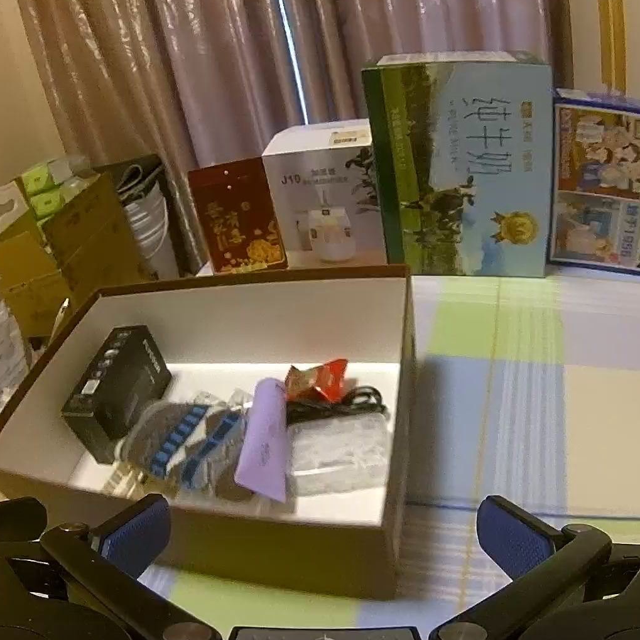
Input: What's the grasp width for the purple tube in centimetres?
Output: ~3 cm
